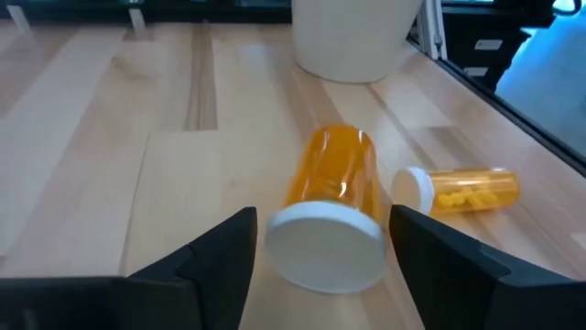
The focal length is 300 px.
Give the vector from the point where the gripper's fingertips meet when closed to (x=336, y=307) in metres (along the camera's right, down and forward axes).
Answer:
(0.006, 0.037, 0.008)

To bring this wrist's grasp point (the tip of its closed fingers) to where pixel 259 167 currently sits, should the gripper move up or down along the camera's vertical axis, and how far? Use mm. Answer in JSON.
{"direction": "up", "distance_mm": 19}

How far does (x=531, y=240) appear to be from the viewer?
151 mm

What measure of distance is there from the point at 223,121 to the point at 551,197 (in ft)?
0.695

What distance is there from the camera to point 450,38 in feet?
1.425

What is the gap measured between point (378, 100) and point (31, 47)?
312mm

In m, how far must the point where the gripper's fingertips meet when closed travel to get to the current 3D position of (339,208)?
0.014

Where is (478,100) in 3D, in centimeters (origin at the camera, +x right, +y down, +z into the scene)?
(16.3, -6.0, 26.3)

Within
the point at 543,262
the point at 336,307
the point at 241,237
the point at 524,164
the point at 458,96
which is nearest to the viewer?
the point at 241,237

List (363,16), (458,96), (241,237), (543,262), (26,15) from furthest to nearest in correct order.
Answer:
(26,15) > (458,96) > (363,16) > (543,262) > (241,237)

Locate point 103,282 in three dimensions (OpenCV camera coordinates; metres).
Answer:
(-0.023, 0.014, 0.035)

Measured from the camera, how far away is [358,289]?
118 millimetres

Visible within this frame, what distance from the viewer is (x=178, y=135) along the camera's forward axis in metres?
0.190

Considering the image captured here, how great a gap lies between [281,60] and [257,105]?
87 mm

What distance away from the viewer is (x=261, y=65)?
27.7 cm

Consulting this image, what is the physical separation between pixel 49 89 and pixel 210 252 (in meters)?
0.232

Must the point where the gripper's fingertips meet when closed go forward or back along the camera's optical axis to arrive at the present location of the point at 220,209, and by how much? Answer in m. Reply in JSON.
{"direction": "forward", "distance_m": 0.039}

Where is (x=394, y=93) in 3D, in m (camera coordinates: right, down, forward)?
(0.086, -0.065, 0.259)

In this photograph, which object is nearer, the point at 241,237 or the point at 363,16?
the point at 241,237

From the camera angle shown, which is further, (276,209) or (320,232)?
(276,209)

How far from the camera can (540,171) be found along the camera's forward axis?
19.5cm

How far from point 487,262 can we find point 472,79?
28.9 cm

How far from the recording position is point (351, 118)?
0.729ft

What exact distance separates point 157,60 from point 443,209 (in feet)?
0.849

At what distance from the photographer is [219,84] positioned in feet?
0.798

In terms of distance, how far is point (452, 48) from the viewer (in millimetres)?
442

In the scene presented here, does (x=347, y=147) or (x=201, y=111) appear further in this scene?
(x=201, y=111)
